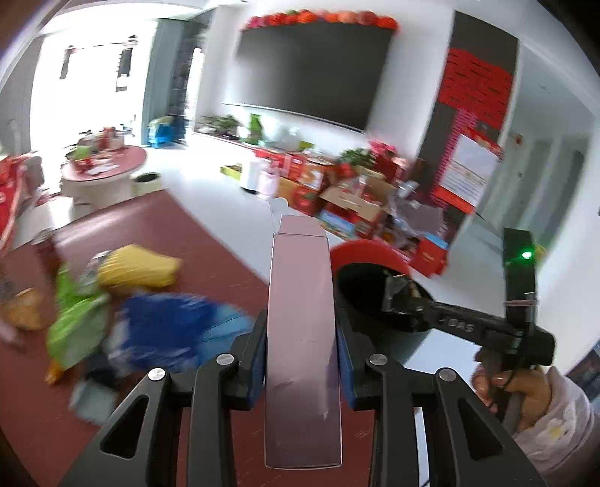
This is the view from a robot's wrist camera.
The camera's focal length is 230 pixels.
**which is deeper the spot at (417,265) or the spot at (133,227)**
spot at (417,265)

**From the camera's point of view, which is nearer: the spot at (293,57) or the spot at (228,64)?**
spot at (293,57)

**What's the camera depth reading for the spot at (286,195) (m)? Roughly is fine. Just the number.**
1.8

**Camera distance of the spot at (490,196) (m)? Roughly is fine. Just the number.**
3.2

